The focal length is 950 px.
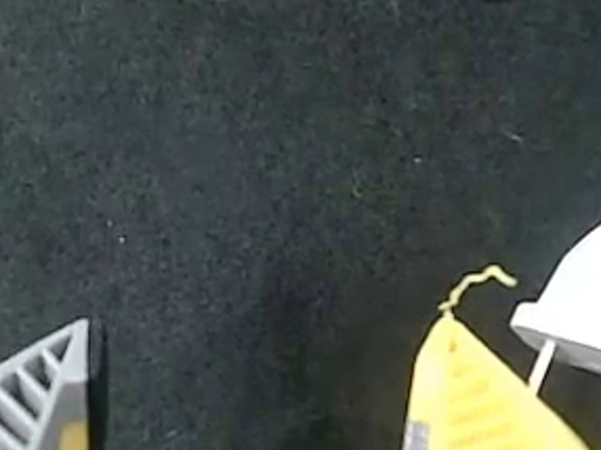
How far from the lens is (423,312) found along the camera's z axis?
15.1cm

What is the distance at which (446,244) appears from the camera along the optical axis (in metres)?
0.152

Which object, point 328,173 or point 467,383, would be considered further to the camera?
point 328,173

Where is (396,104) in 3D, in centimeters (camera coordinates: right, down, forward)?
(1.5, -2.0, 15.8)

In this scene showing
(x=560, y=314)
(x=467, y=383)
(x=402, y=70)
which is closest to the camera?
(x=467, y=383)

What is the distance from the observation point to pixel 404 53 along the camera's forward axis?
0.524 ft

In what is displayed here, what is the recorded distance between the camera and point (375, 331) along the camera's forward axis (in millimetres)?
151

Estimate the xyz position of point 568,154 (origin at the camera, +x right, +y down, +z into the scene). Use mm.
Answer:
(40, -11, 152)

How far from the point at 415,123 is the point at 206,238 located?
38 mm

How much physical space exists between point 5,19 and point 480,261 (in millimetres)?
96

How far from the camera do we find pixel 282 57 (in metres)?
0.163

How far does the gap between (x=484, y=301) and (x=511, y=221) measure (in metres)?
0.013

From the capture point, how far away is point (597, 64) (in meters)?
0.154

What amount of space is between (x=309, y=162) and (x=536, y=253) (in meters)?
0.037

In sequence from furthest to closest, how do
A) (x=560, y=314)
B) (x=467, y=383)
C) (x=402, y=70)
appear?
(x=402, y=70) → (x=560, y=314) → (x=467, y=383)

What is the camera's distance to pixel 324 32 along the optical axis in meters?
0.163

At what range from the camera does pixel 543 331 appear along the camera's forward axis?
138mm

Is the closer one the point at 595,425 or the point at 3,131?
the point at 595,425

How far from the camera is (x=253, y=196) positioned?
0.521 feet

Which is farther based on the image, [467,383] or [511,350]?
[511,350]

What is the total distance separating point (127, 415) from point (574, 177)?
79 mm

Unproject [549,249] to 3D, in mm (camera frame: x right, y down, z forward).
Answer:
(36, 3, 150)
